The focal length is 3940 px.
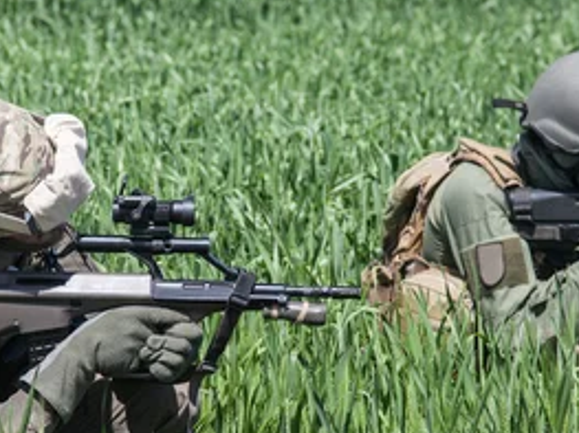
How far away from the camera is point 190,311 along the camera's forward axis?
7.61 metres

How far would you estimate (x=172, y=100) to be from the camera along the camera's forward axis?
17.2 metres

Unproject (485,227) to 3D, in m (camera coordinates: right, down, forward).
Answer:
(0.48, 0.03, 9.57)

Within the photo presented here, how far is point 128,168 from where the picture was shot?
13.9 m

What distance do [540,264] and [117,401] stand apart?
214 cm

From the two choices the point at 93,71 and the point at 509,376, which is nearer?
the point at 509,376

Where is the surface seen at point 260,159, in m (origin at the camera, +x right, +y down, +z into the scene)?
(-0.11, -0.21, 14.52)

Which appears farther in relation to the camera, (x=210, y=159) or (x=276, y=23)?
(x=276, y=23)

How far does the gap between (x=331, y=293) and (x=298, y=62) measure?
12.9 metres

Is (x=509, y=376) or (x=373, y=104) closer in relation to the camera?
(x=509, y=376)

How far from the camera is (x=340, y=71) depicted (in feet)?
66.3

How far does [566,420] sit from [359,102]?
10131 millimetres

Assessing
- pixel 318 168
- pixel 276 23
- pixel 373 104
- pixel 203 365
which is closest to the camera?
pixel 203 365

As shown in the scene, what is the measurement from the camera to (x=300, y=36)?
79.7ft

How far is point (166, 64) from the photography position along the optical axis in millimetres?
20205

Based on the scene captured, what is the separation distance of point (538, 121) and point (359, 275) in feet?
5.31

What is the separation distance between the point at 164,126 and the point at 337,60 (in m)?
5.44

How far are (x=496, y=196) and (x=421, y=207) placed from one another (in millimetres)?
482

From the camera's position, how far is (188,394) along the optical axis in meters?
8.11

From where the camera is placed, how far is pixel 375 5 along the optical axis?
28.4m

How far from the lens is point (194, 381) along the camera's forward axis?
813 centimetres

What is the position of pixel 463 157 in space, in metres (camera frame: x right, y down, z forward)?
(0.43, -0.15, 9.86)

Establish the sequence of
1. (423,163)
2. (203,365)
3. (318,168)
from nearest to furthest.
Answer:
(203,365) → (423,163) → (318,168)
